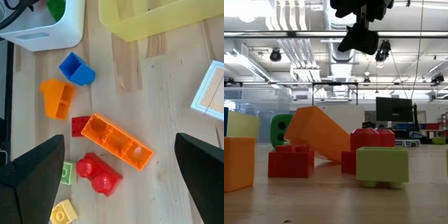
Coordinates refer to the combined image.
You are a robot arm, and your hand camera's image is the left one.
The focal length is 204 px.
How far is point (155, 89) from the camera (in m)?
0.30
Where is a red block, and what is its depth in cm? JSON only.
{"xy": [98, 173], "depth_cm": 28.0}
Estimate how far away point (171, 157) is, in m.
0.27
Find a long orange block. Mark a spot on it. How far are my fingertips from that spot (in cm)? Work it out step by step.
Where the fingertips would meet: pixel (124, 145), depth ≈ 10.9 cm
Long orange block: pixel (117, 141), depth ≈ 27.6 cm
Ahead = object depth - fingertip depth = 27.6 - 10.9 = 16.7 cm
Right of the fingertips ≈ 0.7 cm
Down from the fingertips ≈ 2.3 cm
Straight-line distance = √(ahead² + right² + down²) = √(16.7² + 0.7² + 2.3²) = 16.9 cm
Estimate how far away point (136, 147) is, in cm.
27.5
